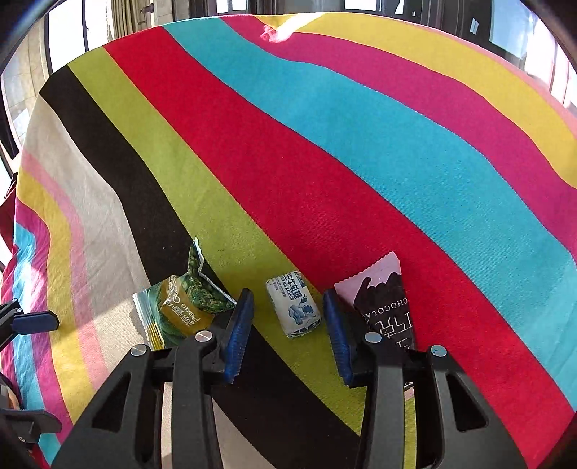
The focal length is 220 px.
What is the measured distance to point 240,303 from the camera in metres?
0.103

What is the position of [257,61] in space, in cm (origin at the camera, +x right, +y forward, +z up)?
(-3.3, 17.3, 18.4)

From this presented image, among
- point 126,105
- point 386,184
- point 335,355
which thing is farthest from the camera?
point 126,105

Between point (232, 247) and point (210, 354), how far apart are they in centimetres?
8.0

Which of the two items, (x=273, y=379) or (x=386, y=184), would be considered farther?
(x=386, y=184)

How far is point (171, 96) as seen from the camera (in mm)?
161

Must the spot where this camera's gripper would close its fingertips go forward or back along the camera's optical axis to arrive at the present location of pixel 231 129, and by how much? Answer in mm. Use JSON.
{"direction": "forward", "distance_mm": 37}

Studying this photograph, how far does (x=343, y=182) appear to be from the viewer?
0.134m

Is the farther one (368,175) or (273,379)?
(368,175)

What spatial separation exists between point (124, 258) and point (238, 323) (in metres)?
0.126

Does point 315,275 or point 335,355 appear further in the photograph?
point 315,275

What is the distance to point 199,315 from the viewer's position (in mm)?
104

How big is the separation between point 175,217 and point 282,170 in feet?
0.293

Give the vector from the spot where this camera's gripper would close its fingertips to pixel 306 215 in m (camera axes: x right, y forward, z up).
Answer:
(0.009, 0.009, 0.052)

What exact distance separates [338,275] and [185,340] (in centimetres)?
8.7

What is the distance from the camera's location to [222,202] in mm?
153

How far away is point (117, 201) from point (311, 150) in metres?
0.187

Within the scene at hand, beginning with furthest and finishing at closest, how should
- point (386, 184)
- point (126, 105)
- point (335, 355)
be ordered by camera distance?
point (126, 105)
point (386, 184)
point (335, 355)

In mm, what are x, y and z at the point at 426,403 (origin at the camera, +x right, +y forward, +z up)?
(47, 50, -57)

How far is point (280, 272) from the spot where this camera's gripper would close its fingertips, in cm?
1.8

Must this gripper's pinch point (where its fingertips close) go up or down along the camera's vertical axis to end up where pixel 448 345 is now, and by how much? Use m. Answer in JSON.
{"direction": "down", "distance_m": 0.024}

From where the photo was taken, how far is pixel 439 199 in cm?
10.5

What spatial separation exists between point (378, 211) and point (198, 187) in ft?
0.428

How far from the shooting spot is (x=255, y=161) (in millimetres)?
157

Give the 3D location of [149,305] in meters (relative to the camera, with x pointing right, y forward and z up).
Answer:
(-0.087, 0.113, -0.041)

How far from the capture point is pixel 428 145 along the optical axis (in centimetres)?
10.7

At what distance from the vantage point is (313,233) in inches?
5.29
